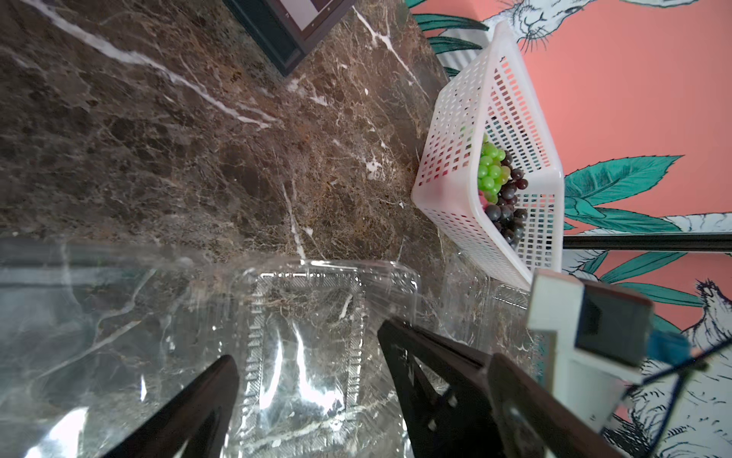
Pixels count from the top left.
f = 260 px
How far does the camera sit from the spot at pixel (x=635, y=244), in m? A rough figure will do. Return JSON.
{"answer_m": 0.69}

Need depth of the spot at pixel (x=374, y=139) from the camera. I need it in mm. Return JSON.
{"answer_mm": 306}

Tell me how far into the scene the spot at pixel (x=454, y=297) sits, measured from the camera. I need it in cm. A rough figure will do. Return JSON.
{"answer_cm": 41}

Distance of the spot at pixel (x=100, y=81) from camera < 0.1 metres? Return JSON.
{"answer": false}

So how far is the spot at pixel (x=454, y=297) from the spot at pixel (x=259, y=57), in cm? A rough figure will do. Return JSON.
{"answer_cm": 39}

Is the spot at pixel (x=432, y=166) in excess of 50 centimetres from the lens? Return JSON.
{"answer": false}

